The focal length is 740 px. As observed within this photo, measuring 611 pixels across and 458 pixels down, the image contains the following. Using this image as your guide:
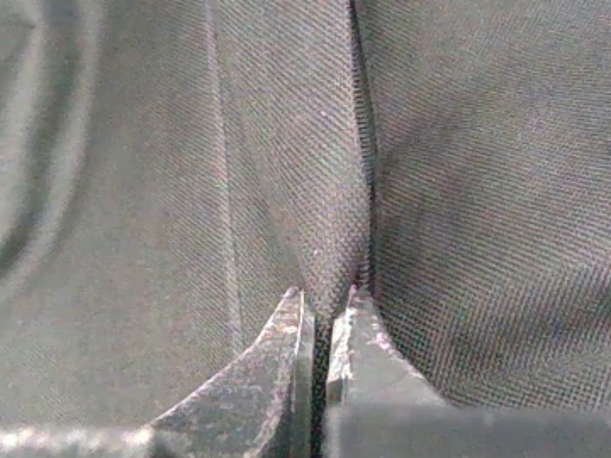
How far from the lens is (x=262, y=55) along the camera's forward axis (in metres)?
0.166

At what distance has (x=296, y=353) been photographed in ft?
0.348

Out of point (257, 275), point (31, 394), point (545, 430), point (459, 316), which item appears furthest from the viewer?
point (31, 394)

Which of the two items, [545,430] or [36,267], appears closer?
[545,430]

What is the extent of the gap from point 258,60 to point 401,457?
0.142m

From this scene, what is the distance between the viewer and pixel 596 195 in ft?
0.536

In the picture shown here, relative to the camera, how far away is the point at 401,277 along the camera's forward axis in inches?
7.09

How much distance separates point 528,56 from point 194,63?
0.102 meters

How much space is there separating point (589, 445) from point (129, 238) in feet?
0.672

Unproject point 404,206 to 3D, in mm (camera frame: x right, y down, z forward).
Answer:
(26, -6, 185)

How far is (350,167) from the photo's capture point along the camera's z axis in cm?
15.1

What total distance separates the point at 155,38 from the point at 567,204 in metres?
0.142

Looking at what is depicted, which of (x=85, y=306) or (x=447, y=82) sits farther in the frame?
(x=85, y=306)

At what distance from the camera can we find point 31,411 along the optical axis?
8.76 inches

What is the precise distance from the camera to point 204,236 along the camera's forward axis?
208mm

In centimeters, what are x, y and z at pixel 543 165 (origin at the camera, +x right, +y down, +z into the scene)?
(5.7, -1.5, 16.9)

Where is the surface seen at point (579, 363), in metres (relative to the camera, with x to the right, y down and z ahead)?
(0.063, 0.031, 0.164)

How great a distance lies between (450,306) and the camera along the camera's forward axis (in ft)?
0.561

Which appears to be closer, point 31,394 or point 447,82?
point 447,82

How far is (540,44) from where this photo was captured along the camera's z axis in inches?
6.99

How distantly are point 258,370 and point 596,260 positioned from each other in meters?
0.095

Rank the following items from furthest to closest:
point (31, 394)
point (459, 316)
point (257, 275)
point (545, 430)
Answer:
point (31, 394) → point (257, 275) → point (459, 316) → point (545, 430)
